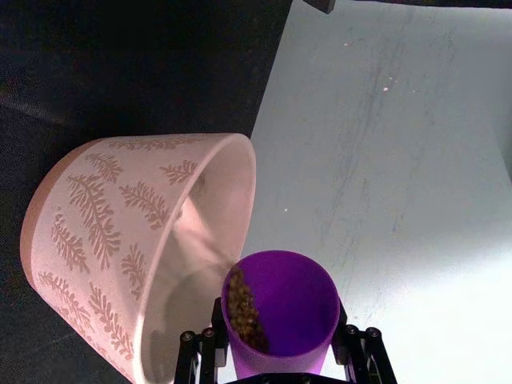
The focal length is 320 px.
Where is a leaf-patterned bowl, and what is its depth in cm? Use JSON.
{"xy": [136, 224], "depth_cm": 11.2}
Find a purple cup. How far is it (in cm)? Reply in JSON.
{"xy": [294, 291], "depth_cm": 16.3}
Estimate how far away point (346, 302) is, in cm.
67.2
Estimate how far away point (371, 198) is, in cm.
68.2
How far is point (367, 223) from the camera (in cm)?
67.9
